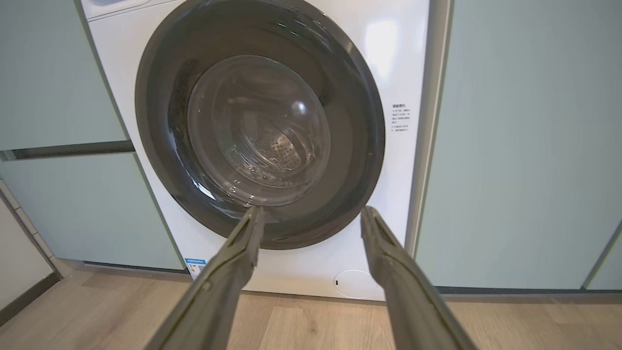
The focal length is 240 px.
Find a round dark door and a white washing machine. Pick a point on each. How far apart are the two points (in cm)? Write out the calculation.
Round dark door: pixel (257, 127), depth ≈ 50.5 cm
White washing machine: pixel (393, 63), depth ≈ 40.0 cm
Offset in the image plane ≈ 26.5 cm
Depth offset = 50.5 - 40.0 = 10.5 cm
Distance = sqrt(offset in the image plane^2 + depth offset^2) = sqrt(26.5^2 + 10.5^2) = 28.5 cm
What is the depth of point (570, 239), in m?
0.51
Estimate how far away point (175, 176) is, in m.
0.54
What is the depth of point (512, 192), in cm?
48.1
